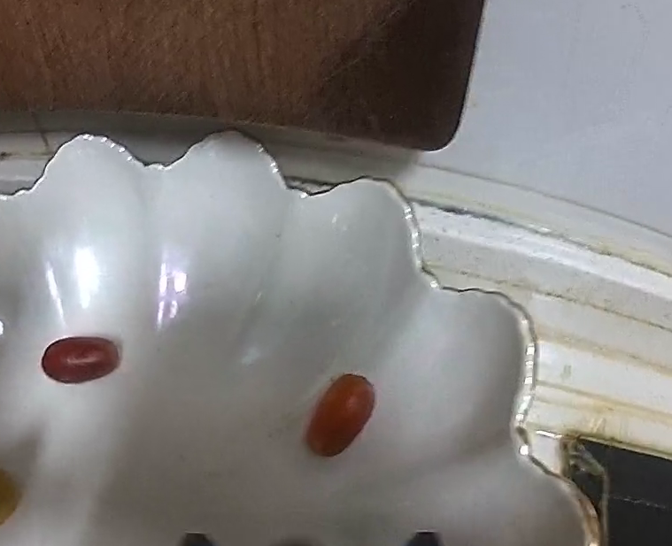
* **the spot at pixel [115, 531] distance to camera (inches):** 6.4
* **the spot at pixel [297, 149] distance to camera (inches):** 8.3
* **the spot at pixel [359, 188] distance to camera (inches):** 7.3
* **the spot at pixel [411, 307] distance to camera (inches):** 6.9
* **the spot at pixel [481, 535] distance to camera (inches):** 5.3
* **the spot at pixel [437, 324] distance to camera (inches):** 6.6
